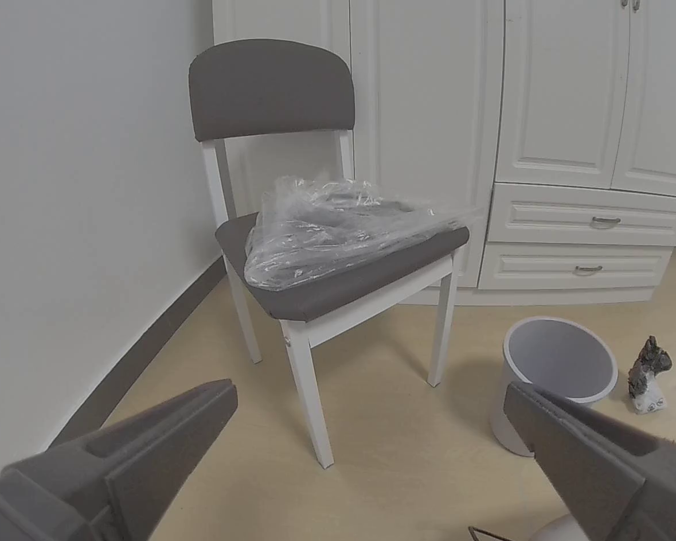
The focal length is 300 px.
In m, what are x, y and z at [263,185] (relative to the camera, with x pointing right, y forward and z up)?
(-0.231, 0.874, 0.257)

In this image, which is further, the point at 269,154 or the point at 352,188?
the point at 269,154

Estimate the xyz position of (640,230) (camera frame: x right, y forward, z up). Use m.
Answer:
(0.994, 0.675, 0.105)

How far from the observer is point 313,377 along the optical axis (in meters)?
0.42

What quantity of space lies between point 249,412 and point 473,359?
0.61m

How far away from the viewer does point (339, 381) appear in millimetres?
764

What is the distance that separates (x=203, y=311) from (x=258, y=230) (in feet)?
2.59

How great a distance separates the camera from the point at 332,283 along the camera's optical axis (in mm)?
362

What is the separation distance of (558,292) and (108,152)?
4.796 ft

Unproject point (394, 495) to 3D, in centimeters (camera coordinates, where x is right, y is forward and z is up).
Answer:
(10.0, 49.7, -44.1)

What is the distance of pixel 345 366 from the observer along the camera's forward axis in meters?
0.81

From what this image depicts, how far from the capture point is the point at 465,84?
61.8 centimetres

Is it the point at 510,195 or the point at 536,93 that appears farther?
the point at 510,195

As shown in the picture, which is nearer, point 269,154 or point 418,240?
point 418,240

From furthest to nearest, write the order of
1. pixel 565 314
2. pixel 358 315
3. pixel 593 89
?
pixel 565 314
pixel 593 89
pixel 358 315

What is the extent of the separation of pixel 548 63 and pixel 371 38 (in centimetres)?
47.4

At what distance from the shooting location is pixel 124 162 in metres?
0.70

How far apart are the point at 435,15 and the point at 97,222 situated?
1.00 metres

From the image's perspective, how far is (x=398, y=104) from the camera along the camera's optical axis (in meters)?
0.68

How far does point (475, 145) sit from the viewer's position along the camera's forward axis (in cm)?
69.5

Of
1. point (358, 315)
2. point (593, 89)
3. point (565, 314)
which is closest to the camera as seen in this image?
point (358, 315)

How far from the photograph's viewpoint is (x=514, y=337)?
53.9 cm

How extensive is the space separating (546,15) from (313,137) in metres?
0.72
